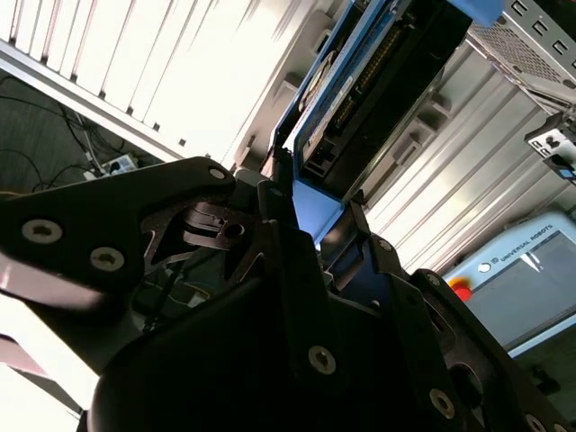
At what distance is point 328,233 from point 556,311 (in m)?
0.619

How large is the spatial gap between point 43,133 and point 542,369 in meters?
2.653

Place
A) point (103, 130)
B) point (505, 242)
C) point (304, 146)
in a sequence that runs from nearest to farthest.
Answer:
point (304, 146) → point (505, 242) → point (103, 130)

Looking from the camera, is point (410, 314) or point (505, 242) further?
point (505, 242)

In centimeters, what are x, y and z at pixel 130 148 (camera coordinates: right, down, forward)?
(-60.1, -25.5, 136.9)

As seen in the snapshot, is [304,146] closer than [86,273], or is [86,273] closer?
[86,273]

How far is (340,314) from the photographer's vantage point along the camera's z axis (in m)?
0.086

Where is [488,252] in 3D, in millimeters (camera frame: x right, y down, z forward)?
(293, 56, 514)

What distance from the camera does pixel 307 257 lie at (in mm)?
90

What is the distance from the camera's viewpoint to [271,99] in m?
0.449

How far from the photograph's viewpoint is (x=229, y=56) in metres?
0.434

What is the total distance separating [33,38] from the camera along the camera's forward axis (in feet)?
1.434

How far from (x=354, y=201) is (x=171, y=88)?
392 millimetres

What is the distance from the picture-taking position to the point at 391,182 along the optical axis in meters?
0.498

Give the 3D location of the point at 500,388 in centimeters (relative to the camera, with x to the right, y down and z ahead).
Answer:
(5.5, 4.4, 9.0)

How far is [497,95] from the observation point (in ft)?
1.435

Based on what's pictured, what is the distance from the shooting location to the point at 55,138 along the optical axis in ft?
4.482

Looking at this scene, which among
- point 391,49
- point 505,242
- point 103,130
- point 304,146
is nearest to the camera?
point 391,49

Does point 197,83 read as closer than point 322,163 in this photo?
No

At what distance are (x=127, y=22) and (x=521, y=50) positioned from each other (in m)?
0.416

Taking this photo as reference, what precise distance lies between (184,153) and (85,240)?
1.498 feet

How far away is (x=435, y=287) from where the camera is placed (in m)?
0.116

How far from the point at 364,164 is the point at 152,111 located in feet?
1.366
